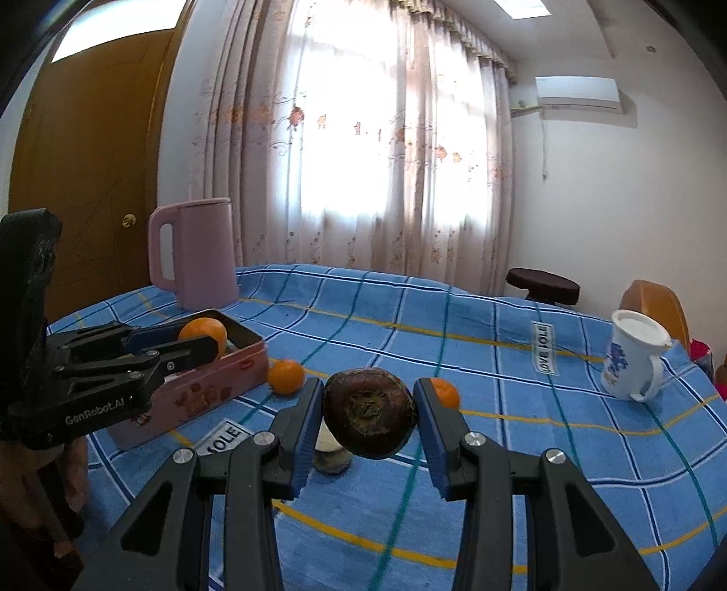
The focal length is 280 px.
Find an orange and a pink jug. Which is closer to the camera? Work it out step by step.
Orange: at (286, 376), depth ≈ 26.6 cm
Pink jug: at (203, 255), depth ≈ 45.6 cm
Compare the depths: 26.6 < 45.6
Closer: orange
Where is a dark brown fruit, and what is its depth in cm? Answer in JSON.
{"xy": [369, 409], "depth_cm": 10.7}
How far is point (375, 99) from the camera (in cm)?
115.6
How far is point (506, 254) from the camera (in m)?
2.22
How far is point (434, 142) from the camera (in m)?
1.45
